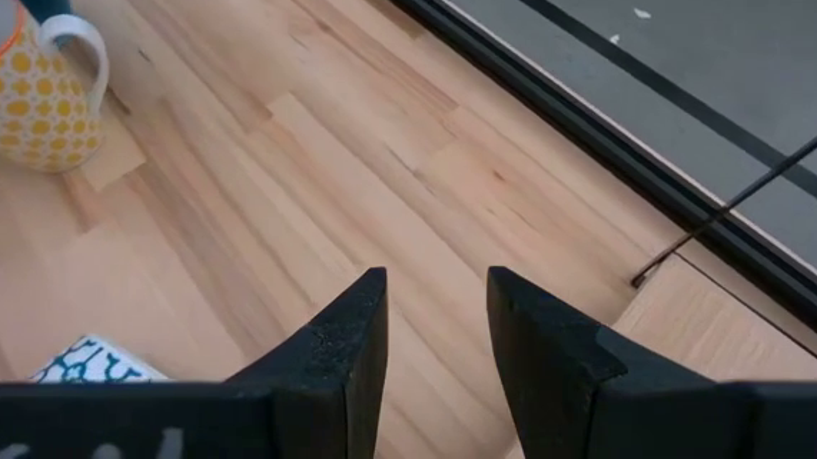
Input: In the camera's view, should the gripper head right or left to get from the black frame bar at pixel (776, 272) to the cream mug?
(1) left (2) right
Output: (1)
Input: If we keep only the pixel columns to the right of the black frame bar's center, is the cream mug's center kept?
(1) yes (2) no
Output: (2)
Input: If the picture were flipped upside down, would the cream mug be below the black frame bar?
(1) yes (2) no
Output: (1)
